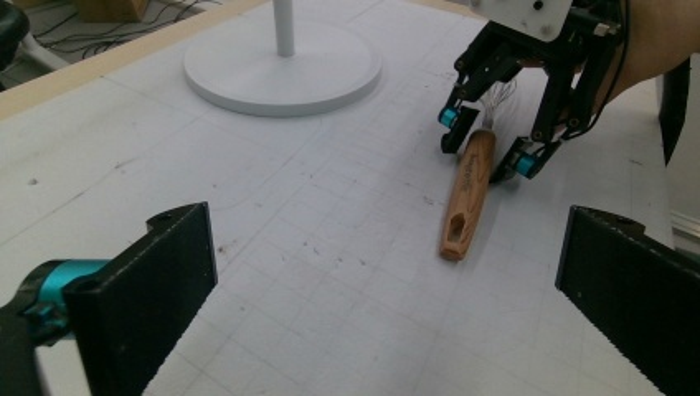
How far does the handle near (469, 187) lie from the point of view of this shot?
9.8in.
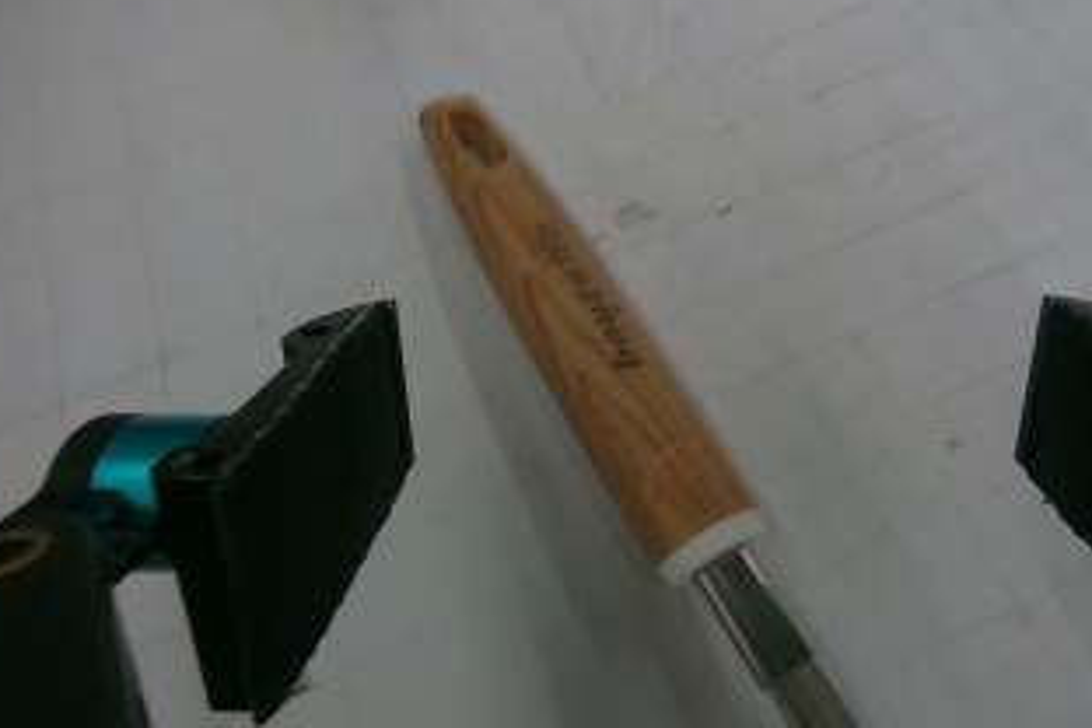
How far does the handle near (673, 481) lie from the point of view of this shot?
5.0in.
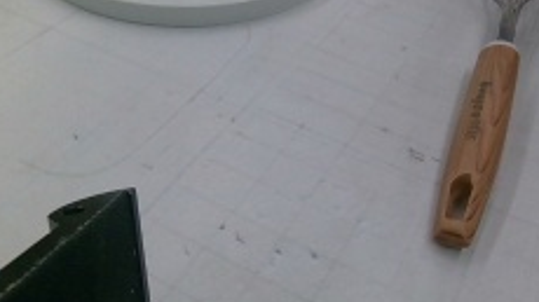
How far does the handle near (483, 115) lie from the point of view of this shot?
9.2in.
